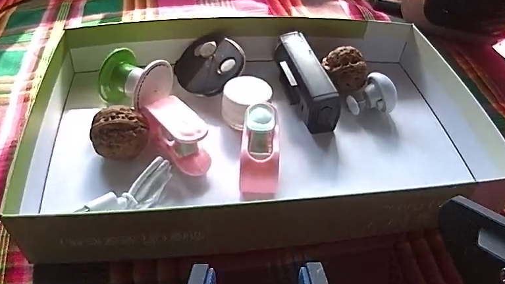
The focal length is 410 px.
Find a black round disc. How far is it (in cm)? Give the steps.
Position in the image: (209, 64)
Opposite edges: (184, 89), (234, 41)
Span in pixels = √((234 - 184)² + (89 - 41)²) = 69 px
Actual span ≈ 4.2 cm
Distance from the camera = focal length × actual span / span in pixels = 410 × 4.2 / 69 = 25.0 cm
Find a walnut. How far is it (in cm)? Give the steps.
Position in the image: (345, 68)
Opposite edges: (335, 49), (360, 89)
Span in pixels = √((360 - 335)² + (89 - 49)²) = 47 px
Actual span ≈ 2.8 cm
Distance from the camera = focal length × actual span / span in pixels = 410 × 2.8 / 47 = 24.4 cm
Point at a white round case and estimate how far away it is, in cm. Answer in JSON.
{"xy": [247, 101], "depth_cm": 21.0}
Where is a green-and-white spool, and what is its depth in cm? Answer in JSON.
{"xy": [132, 74], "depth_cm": 20.6}
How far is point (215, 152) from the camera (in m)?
0.209
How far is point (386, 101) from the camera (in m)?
0.228
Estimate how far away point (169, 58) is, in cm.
25.0
